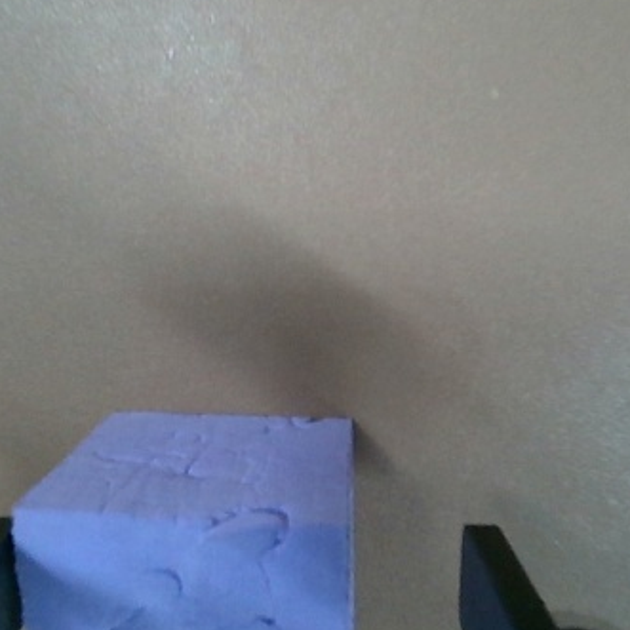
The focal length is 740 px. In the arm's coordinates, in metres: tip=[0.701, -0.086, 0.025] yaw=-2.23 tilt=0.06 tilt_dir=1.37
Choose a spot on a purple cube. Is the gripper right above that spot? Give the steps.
Purple cube: pixel (191, 571)
Going straight down, the gripper lands at: (245, 562)
Offset right in the picture ≈ -0.006 m
Offset up in the picture ≈ 0.014 m
Picture right, in the arm's axes = (cos(yaw), sin(yaw)) = (cos(-2.23), sin(-2.23)) = (-0.612, -0.790)
Picture up, in the arm's axes = (-sin(yaw), cos(yaw)) = (0.790, -0.612)
Move = offset right × picture right + offset up × picture up = -0.006 × (-0.612, -0.790) + 0.014 × (0.790, -0.612) = (0.015, -0.004) m
Target = tip + move = (0.701, -0.086) + (0.015, -0.004) = (0.716, -0.090) m
Length of the move = √(0.015² + (-0.004)²) = 0.016 m
Lined up (within 0.02 m)? 0.016 < 0.02, so yes
